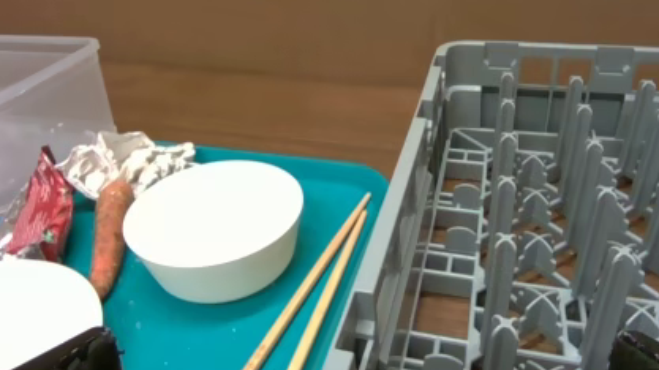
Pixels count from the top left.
- In the direction the gripper is pointing, how far off is the silvery wrapper seen at [122, 155]? [cm]
= 33.8
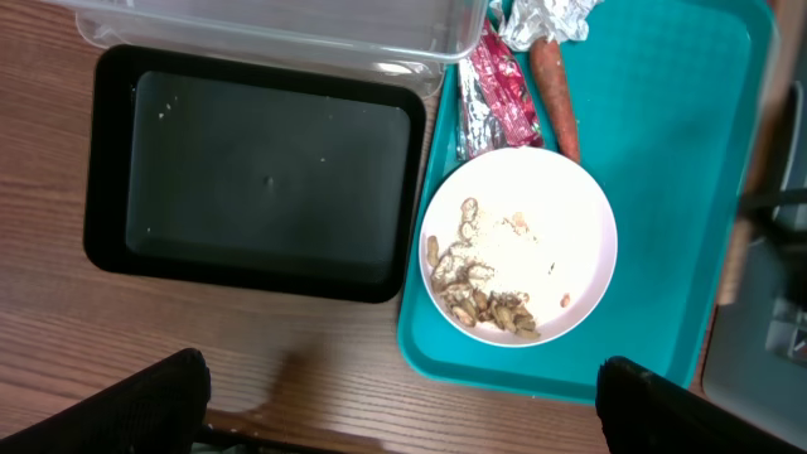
- In the direction the gripper is pointing, how far off is the white plate seen at [525, 180]? [cm]
= 29.3
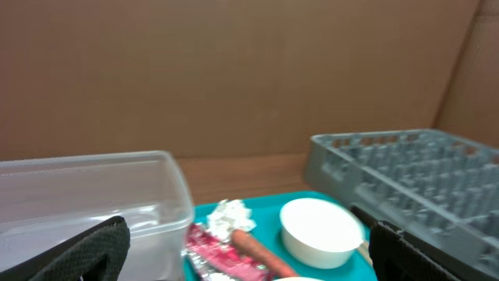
- In the direction the gripper is pointing, how far off is the teal tray seen at [267, 210]? [cm]
= 29.8
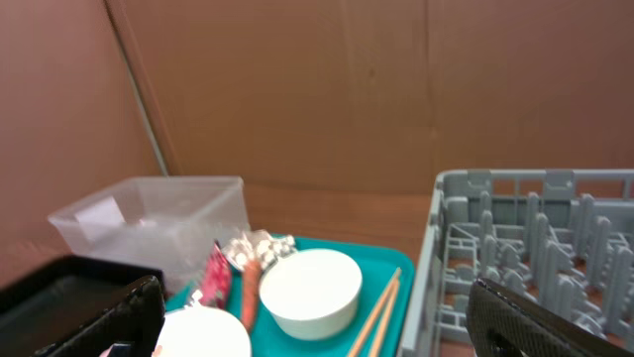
- In the direction the gripper is pointing, how far off is the white plate seen at [203, 332]? [cm]
= 19.4
